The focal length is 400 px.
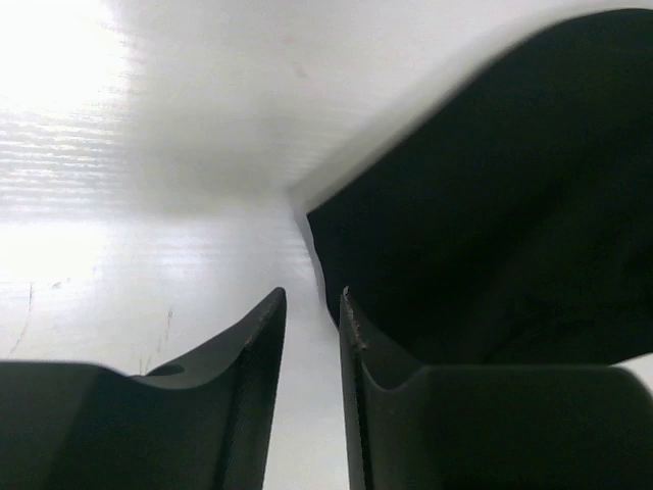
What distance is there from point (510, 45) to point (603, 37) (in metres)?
0.047

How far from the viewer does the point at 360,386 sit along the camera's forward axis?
0.073m

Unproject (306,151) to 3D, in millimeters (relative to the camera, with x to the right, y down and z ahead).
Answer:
(-8, -40, 167)

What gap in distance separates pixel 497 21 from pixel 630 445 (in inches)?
7.28

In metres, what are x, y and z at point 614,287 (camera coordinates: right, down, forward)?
(0.170, 0.023, 0.234)

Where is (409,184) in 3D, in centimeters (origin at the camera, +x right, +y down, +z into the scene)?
(3.7, -2.9, 18.1)

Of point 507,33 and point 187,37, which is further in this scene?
point 507,33

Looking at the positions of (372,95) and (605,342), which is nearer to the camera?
(372,95)

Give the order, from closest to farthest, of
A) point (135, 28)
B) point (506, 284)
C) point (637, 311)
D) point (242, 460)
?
point (242, 460) → point (135, 28) → point (506, 284) → point (637, 311)

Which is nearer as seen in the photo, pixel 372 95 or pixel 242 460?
pixel 242 460

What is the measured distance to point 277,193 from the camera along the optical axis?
171mm

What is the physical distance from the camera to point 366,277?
7.66 inches

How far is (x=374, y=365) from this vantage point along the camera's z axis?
0.258ft

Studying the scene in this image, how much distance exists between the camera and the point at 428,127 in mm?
179

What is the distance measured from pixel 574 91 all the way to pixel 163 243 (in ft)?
0.642

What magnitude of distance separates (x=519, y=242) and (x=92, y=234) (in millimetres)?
196

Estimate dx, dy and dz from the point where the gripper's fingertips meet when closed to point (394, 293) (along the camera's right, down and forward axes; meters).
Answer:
(0.040, 0.006, 0.052)

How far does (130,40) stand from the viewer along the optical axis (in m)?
0.130

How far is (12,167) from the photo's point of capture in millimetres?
135

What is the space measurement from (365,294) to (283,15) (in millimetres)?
125

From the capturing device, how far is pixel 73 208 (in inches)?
5.78

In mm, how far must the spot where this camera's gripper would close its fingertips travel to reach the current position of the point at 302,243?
41

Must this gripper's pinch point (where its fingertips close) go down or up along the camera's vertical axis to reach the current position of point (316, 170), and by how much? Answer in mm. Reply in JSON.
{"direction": "up", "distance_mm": 50}

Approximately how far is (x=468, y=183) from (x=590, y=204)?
72 mm

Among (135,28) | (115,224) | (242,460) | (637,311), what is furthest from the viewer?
(637,311)

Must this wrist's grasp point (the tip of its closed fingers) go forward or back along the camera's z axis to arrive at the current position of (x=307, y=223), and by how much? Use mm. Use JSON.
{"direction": "forward", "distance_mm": 32}

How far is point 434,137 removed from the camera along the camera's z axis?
0.179 m
